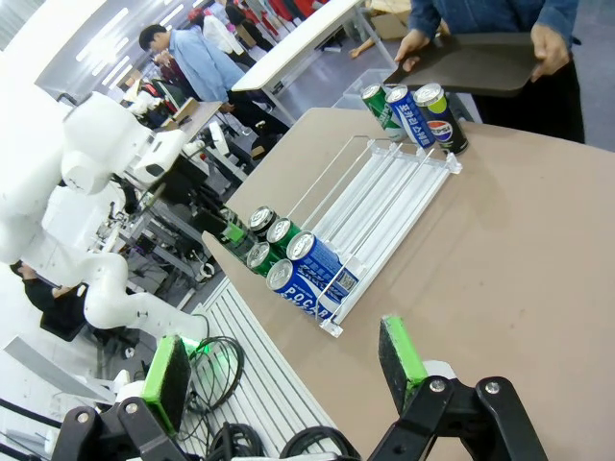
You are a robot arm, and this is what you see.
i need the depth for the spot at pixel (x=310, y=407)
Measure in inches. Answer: 27.2
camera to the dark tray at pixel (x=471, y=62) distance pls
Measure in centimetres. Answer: 65.4
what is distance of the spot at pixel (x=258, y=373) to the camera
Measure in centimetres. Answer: 83.3
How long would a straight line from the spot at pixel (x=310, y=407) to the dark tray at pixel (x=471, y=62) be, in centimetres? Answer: 83.4
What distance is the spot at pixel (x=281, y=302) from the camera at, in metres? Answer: 0.704
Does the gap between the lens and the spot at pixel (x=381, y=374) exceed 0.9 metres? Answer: No.
